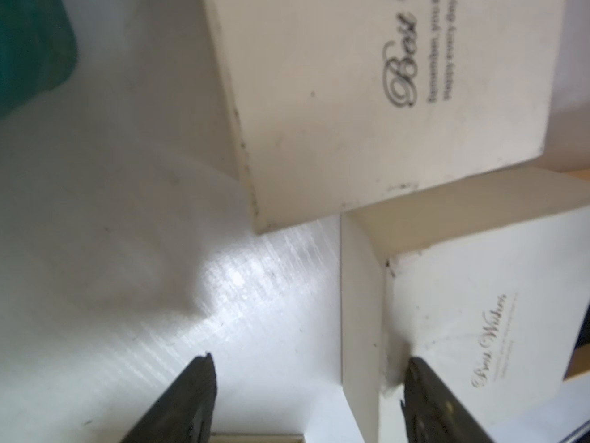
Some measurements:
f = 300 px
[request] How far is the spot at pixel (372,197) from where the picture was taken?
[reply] 6.7cm
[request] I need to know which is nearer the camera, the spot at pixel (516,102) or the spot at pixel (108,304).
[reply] the spot at pixel (516,102)
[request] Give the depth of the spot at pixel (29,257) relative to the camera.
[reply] 8.8cm
